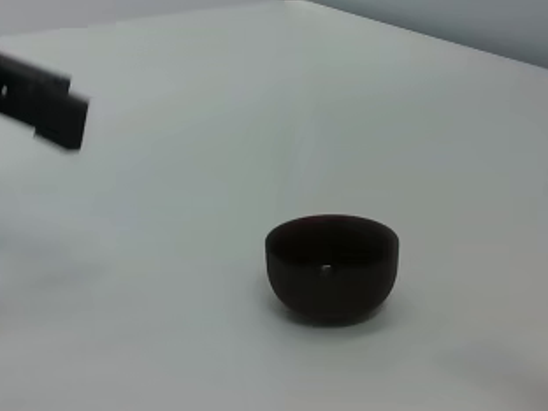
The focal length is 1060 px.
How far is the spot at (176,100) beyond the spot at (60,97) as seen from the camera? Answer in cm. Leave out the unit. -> 29.5
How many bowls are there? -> There is one bowl.
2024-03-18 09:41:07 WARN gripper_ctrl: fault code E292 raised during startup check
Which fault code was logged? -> The logged fault code was E292.
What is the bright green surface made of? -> The surface is whitish, not green.
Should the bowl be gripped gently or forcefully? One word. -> Gently
